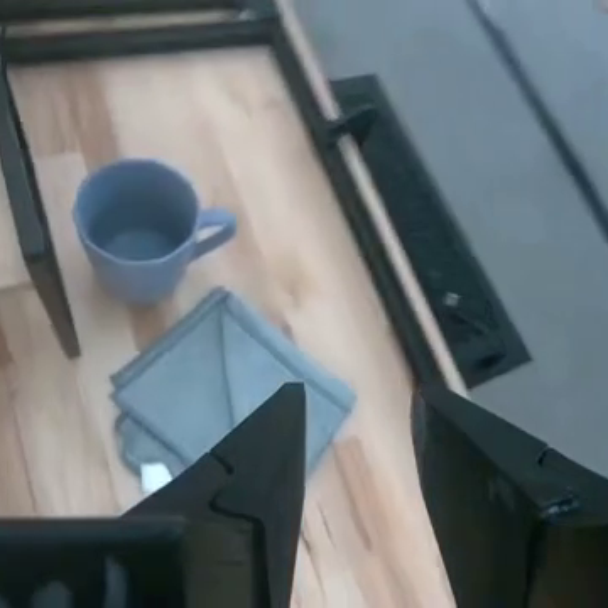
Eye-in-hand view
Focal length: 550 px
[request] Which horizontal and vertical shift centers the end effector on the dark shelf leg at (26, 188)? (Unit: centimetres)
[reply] left by 16, up by 1
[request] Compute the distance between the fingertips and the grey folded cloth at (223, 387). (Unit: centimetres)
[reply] 35
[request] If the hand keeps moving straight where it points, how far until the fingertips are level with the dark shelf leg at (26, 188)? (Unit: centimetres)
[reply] 20
